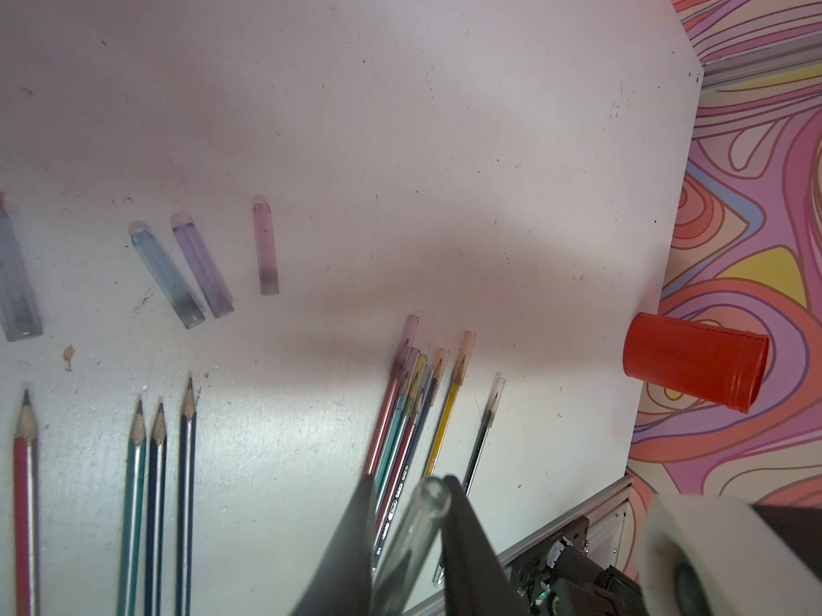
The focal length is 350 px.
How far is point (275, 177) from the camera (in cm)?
19.7
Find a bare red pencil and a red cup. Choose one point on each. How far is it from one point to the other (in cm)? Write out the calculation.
Bare red pencil: pixel (24, 448), depth: about 14.6 cm
Red cup: pixel (698, 360), depth: about 48.6 cm
Gap in the image plane: about 56.8 cm
Depth gap = 48.6 - 14.6 = 34.0 cm
Straight-line distance = sqrt(gap in the image plane^2 + depth gap^2) = sqrt(56.8^2 + 34.0^2) = 66.2 cm
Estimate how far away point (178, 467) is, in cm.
18.7
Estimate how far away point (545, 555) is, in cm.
47.0
